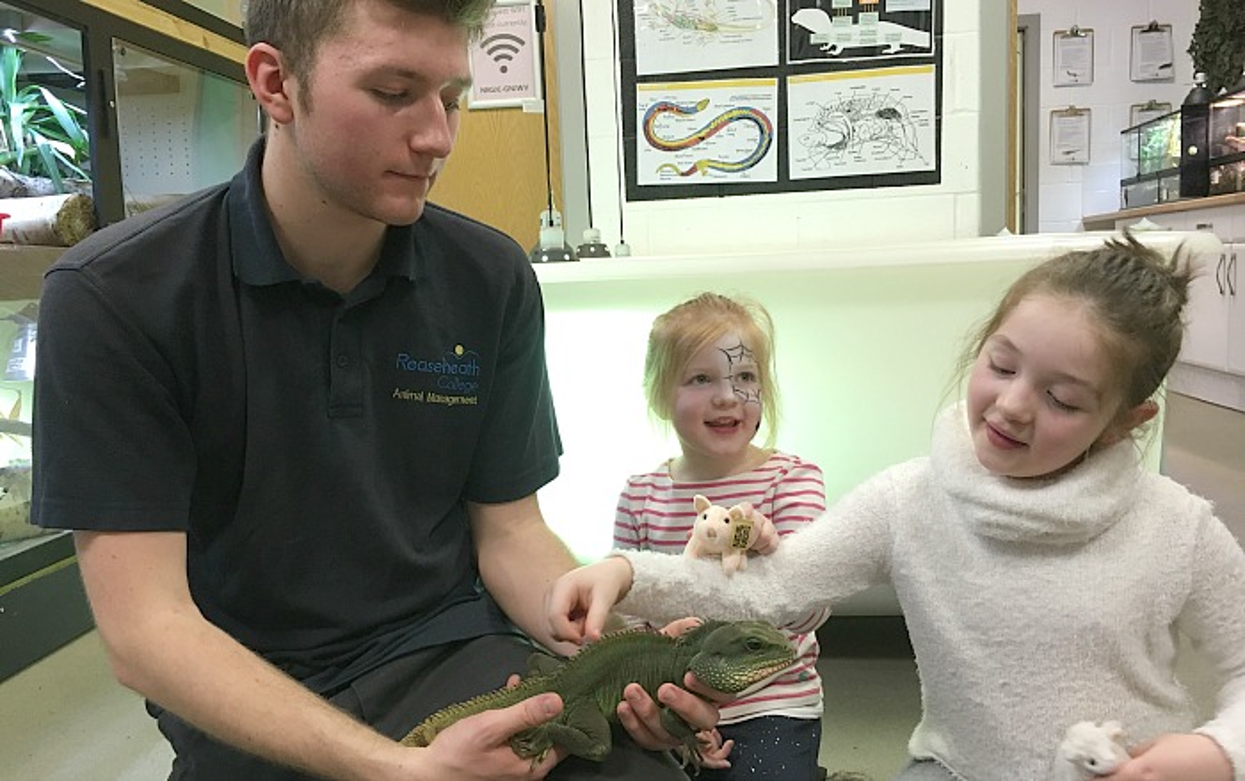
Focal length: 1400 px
Quick check: width of the girl's striped top seen at (781, 506)? [metres]
That'd be about 0.36 m.
From where this photo was taken, how far away is the girl's striped top seen at (781, 506)? [metres]
Looks like 1.69 m.
I'm curious how wide the navy polo shirt seen at (294, 420) is. [metres]
Close to 0.48 m.
